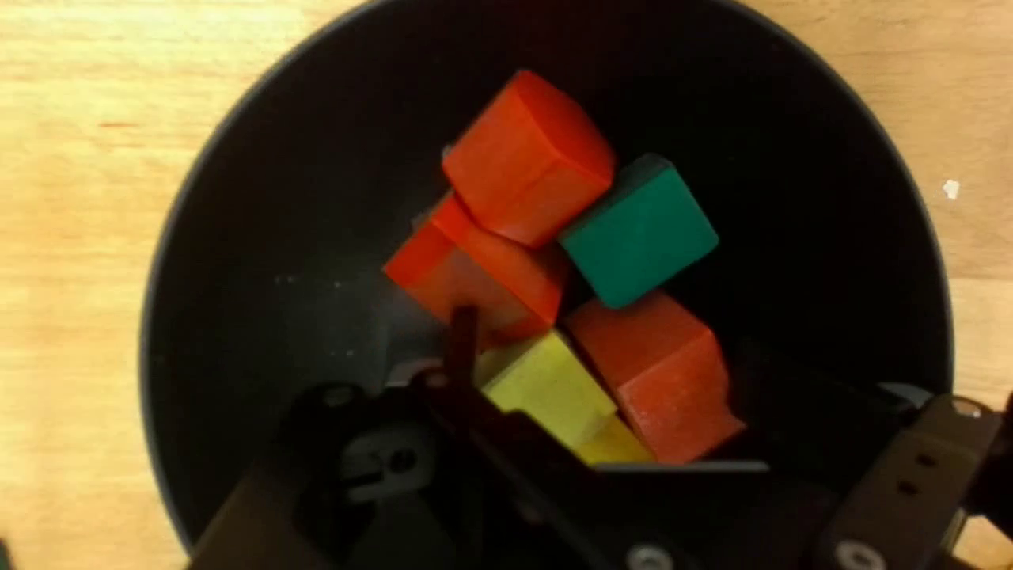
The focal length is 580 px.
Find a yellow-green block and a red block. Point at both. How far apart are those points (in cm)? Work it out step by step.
Yellow-green block: pixel (533, 377), depth ≈ 15.0 cm
Red block: pixel (652, 351), depth ≈ 15.1 cm
Gap across the image ≈ 3.2 cm
Depth gap = 15.1 − 15.0 = 0.1 cm
Total distance = √(gap across the image² + depth gap²) = √(3.2² + 0.1²) = 3.2 cm
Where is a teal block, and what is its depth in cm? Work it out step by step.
Location: (638, 238)
Opposite edges: (581, 271), (691, 193)
Size in the image = √((691 − 581)² + (271 − 193)²) = 135 px
Actual size ≈ 3.3 cm
Distance = focal length × actual size / size in the image = 580 × 3.3 / 135 = 14.2 cm
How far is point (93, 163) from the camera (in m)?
0.179
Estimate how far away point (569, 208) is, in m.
0.147
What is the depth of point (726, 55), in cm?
13.1
